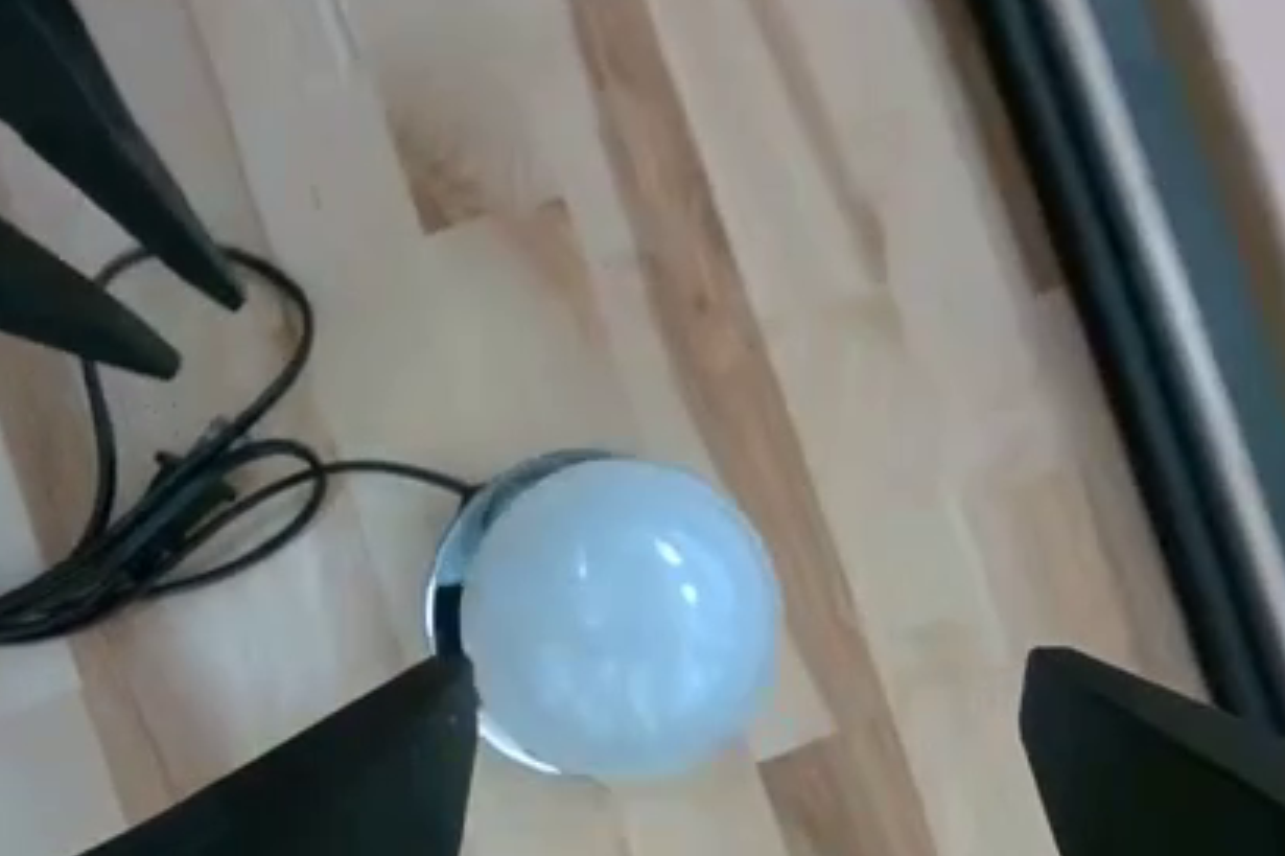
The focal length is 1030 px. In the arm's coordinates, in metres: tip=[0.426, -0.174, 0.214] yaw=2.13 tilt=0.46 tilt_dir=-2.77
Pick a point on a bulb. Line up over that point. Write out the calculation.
Bulb: pixel (618, 581)
Where the gripper would land: (709, 663)
Error right in the picture ~ -0.015 m
Error up in the picture ~ 0.013 m
Picture right, in the arm's axes = (cos(yaw), sin(yaw)) = (cos(2.13), sin(2.13)) = (-0.531, 0.848)
Picture up, in the arm's axes = (-sin(yaw), cos(yaw)) = (-0.848, -0.531)
Move = error right * picture right + error up * picture up = -0.015 * (-0.531, 0.848) + 0.013 * (-0.848, -0.531) = (-0.003, -0.020) m
Target = tip + move = (0.426, -0.174) + (-0.003, -0.020) = (0.423, -0.194) m
Distance to move = sqrt((-0.003)**2 + (-0.020)**2) = 0.02022 m
Lined up before the move (within 0.02 m)? 0.02022 >= 0.02, so no
